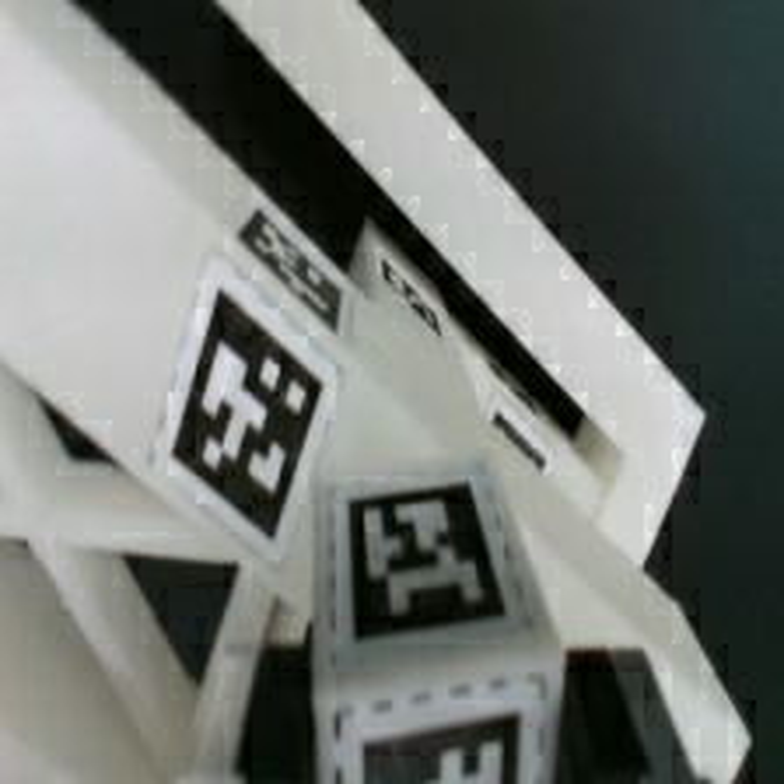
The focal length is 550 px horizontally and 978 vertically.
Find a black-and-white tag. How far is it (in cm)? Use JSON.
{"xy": [250, 400], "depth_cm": 9.9}
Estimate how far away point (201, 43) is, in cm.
17.9
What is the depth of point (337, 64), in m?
0.15
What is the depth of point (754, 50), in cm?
19.4
